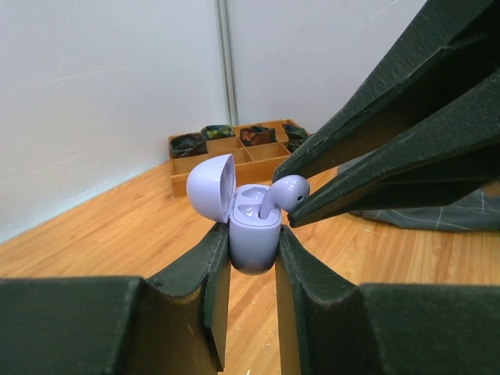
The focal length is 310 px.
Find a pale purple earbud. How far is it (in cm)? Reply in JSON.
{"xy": [291, 189], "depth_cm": 11.8}
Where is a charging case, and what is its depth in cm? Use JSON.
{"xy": [214, 197], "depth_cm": 11.1}
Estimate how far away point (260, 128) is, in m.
0.754
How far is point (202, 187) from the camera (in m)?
0.113
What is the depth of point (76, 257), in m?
0.481
